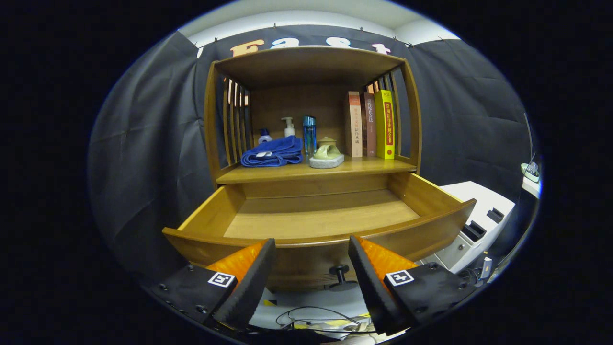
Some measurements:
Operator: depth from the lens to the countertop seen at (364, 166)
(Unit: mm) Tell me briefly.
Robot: Looks like 406 mm.
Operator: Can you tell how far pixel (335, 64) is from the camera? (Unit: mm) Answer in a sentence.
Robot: That's 384 mm.
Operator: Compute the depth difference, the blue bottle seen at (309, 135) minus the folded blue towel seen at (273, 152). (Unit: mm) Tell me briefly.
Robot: By about 162 mm.
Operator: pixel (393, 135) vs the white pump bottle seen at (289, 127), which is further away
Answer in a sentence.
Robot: It's the white pump bottle seen at (289, 127).
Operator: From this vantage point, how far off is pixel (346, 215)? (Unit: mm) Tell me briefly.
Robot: Maybe 397 mm.
